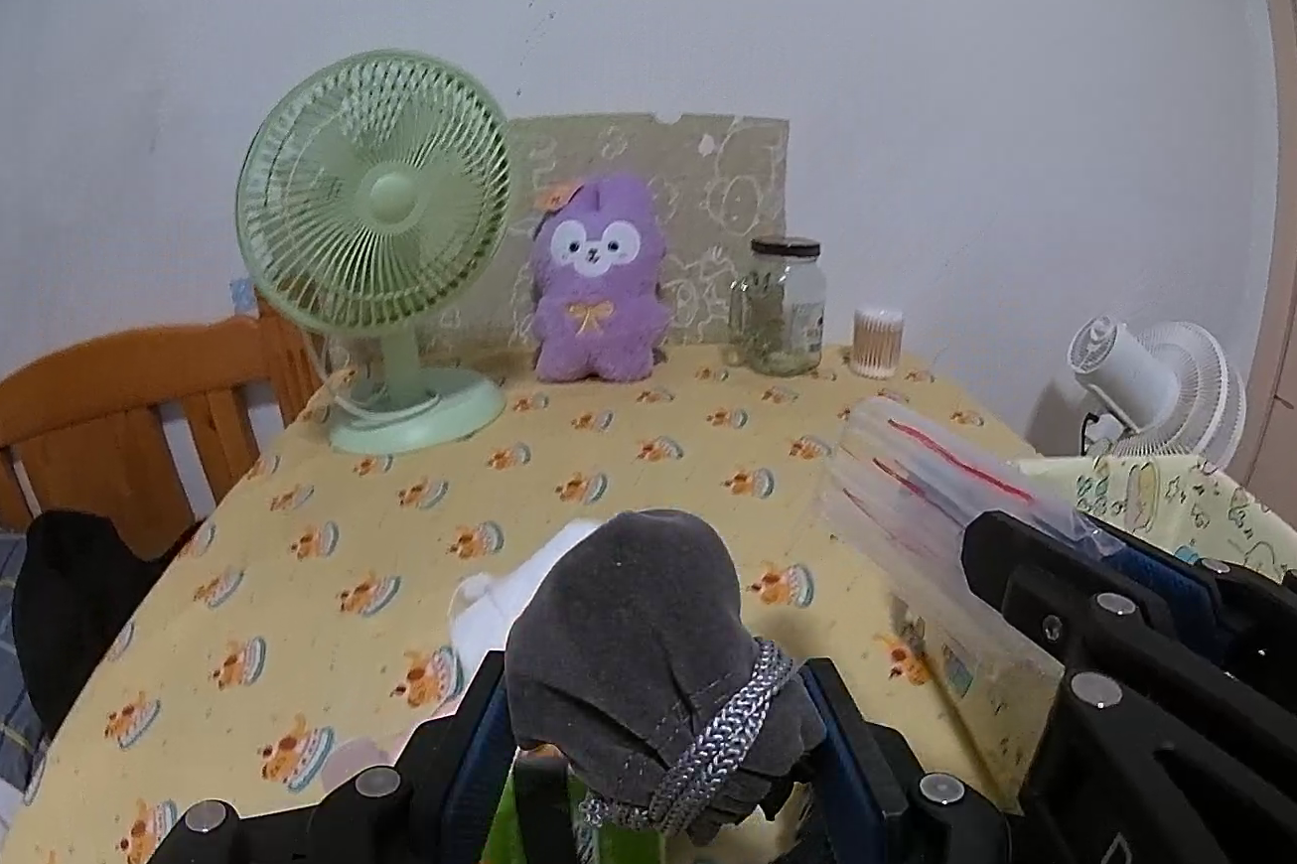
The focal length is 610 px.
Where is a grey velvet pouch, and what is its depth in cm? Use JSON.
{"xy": [628, 648], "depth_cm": 9.3}
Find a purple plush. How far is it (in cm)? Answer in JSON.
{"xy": [600, 322], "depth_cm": 57.5}
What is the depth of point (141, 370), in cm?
58.9
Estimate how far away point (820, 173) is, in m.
0.62
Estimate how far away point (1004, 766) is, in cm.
19.3
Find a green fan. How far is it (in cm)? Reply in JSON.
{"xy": [374, 183], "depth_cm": 33.7}
